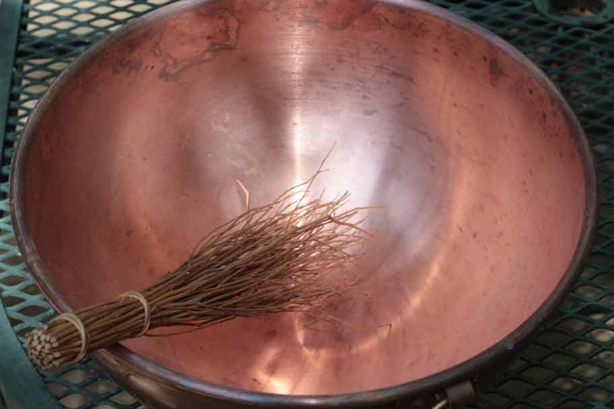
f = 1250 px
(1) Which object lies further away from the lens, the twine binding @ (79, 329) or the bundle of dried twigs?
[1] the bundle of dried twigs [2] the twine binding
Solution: [1] the bundle of dried twigs
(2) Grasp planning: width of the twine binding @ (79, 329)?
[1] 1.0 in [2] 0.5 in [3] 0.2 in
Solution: [1] 1.0 in
